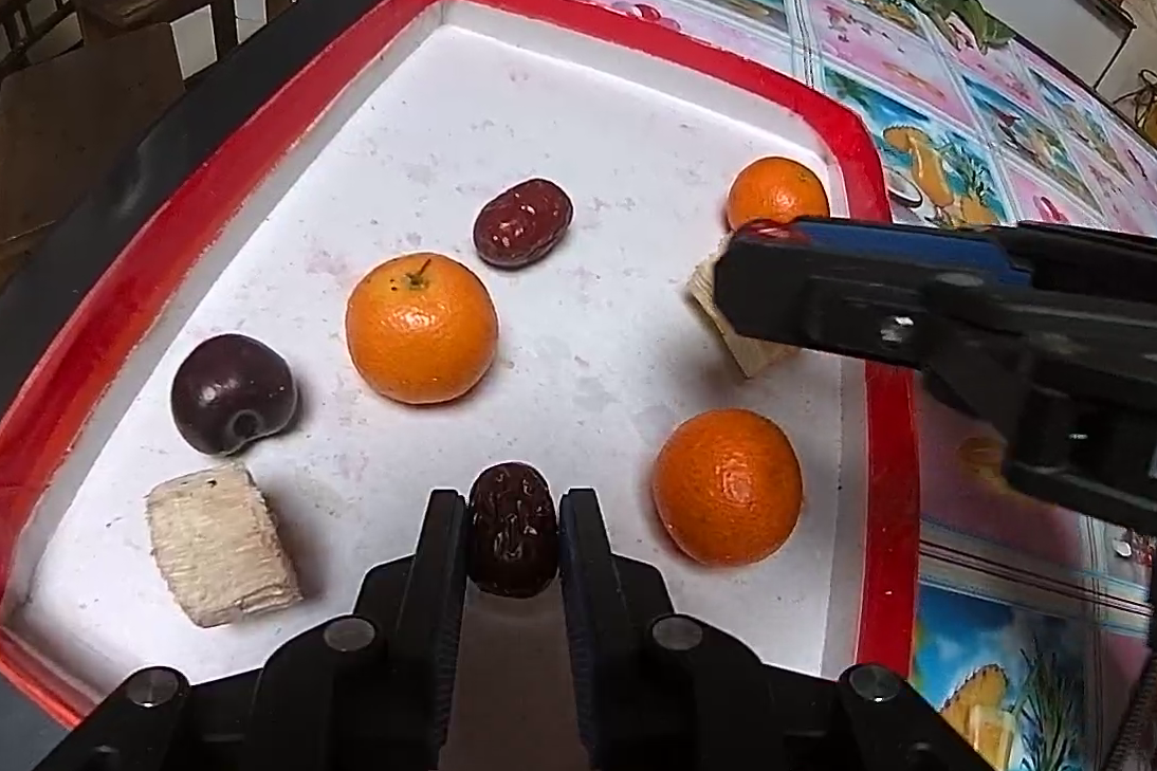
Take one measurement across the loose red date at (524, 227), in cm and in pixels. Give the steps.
True size ≈ 2.2 cm
Endpoints: (495, 198), (548, 252)
Size in pixels = √((548 - 495)² + (252 - 198)²) = 76 px
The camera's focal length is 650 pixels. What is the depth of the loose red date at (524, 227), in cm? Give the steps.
Depth = focal length · true size / size in pixels = 650 · 2.2 / 76 = 18.8 cm
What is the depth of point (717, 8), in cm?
35.1
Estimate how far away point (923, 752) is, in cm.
5.1
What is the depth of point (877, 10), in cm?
44.3
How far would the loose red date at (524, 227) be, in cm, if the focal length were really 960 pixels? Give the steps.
Depth = focal length · true size / size in pixels = 960 · 2.2 / 76 = 27.8 cm
